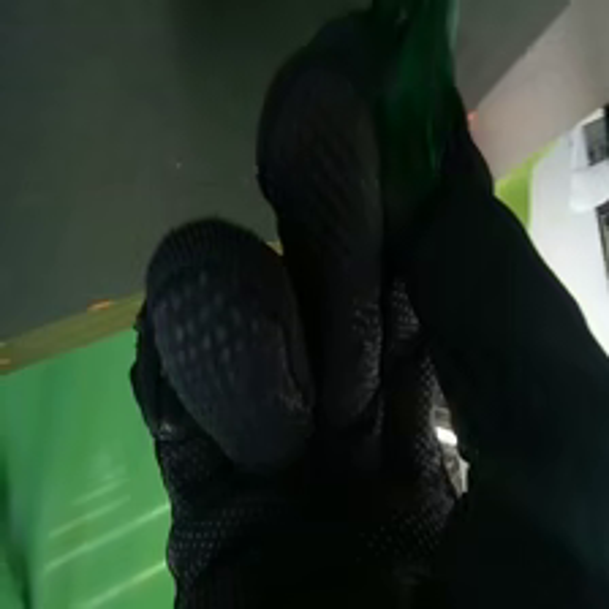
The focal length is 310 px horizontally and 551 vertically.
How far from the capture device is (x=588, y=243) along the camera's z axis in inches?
98.27

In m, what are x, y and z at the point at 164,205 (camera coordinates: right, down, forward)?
(-0.087, -0.033, 0.187)

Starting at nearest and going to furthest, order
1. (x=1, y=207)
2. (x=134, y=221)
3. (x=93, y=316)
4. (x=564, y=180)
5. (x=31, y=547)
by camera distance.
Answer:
(x=1, y=207) → (x=134, y=221) → (x=93, y=316) → (x=31, y=547) → (x=564, y=180)

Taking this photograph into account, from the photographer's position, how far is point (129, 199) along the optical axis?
0.552 feet

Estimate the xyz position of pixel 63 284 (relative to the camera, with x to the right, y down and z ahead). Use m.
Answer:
(-0.175, -0.007, 0.219)

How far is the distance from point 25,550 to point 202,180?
1.371m

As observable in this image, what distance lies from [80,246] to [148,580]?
1.205 metres

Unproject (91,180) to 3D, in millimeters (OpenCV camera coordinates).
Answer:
(-102, -32, 144)

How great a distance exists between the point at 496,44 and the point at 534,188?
281.8cm

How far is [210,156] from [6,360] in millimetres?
303

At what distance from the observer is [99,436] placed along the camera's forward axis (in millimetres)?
1116

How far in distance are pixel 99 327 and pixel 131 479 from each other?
0.957 m

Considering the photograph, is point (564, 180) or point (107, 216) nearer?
point (107, 216)

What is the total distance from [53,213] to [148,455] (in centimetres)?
114.5

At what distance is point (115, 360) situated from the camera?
44.78 inches

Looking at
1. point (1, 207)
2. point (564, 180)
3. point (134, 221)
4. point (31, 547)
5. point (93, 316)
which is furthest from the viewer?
point (564, 180)

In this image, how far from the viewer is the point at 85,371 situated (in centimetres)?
112.3

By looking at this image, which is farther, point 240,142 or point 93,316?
point 93,316

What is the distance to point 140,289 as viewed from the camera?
287 millimetres

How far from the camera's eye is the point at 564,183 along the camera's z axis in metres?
2.434

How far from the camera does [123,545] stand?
1.116 metres

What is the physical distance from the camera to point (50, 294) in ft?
0.742

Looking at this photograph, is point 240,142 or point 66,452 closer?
point 240,142
